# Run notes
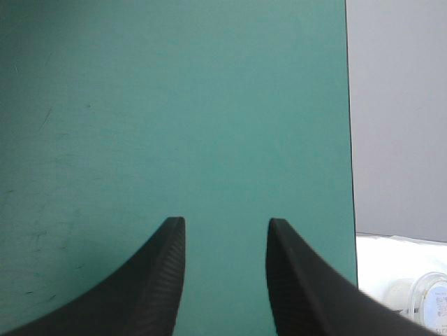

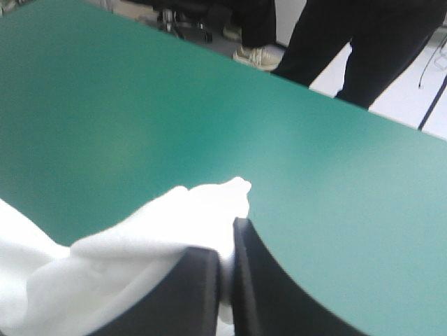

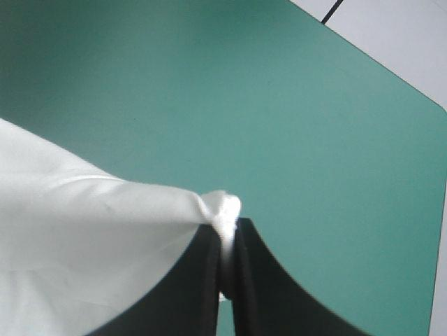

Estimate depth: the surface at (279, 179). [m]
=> 0.396 m
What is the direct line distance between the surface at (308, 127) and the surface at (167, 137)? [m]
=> 0.182 m
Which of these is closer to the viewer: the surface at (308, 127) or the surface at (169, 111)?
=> The surface at (169, 111)
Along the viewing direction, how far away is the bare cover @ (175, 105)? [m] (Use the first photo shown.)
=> 0.394 m
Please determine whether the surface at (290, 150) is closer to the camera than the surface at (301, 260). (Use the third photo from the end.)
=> No
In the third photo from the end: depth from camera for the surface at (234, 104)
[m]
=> 0.424 m
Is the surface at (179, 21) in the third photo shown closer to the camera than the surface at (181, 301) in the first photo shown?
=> No
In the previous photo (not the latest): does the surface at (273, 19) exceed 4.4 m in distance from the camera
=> No
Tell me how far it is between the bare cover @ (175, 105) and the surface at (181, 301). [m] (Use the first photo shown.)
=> 0.207 m
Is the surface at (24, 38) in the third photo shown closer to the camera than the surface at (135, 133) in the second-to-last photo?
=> Yes
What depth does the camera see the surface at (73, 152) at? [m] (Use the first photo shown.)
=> 0.341 m
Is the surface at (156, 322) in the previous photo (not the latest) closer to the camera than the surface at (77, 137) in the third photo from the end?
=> Yes
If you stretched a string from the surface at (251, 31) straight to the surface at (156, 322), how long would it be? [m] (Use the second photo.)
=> 1.923 m
